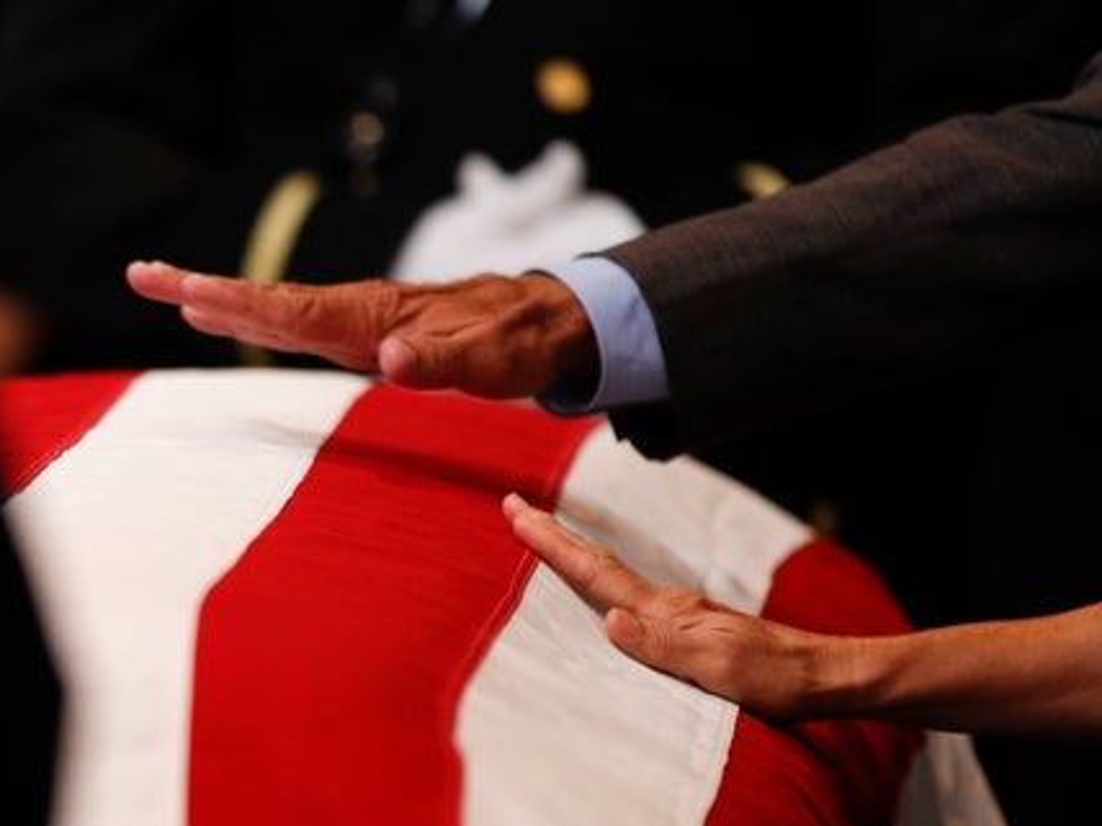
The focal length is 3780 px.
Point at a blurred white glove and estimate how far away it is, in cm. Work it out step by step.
Position in the image: (513, 220)
Edges: (395, 256), (619, 199)
Size in the image = √((619 - 395)² + (256 - 199)²) = 231 px
Real size ≈ 11.5 cm
Distance = focal length × real size / size in the image = 3780 × 11.5 / 231 = 188.2 cm
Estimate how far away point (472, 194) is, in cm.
191.2
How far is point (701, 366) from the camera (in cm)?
152.1
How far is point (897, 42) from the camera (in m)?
1.861
